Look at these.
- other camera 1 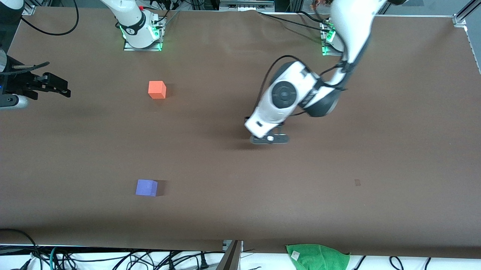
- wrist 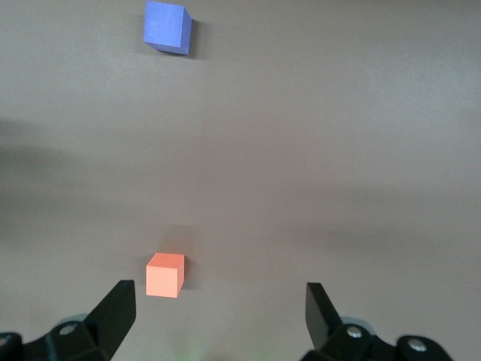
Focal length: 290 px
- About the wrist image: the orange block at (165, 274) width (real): 0.074 metres
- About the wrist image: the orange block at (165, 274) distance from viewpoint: 0.549 metres
